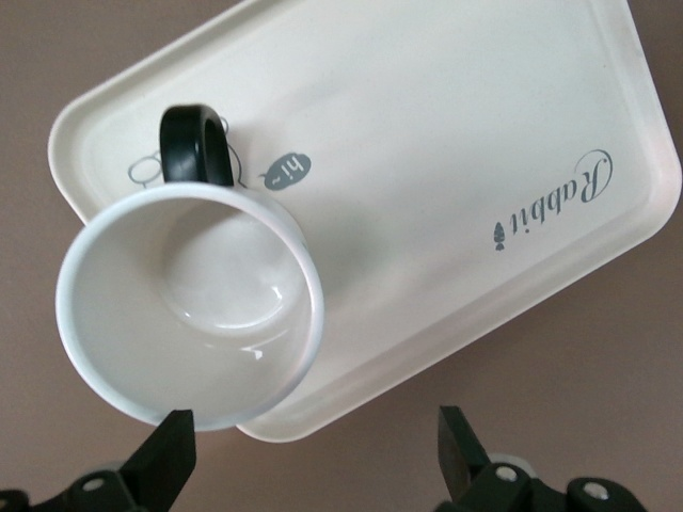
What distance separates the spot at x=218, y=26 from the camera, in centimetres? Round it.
The distance from the camera to the spot at x=218, y=26 is 21 centimetres.
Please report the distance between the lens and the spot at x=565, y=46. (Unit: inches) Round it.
The spot at x=565, y=46 lies at roughly 9 inches from the camera.
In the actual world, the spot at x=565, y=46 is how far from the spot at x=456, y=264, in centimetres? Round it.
A straight line from the spot at x=565, y=46 to the spot at x=456, y=264 would be 14 centimetres long.
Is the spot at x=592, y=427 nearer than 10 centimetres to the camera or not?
No
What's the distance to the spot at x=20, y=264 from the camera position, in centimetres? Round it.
In this image, the depth of the spot at x=20, y=264 is roughly 23 centimetres.
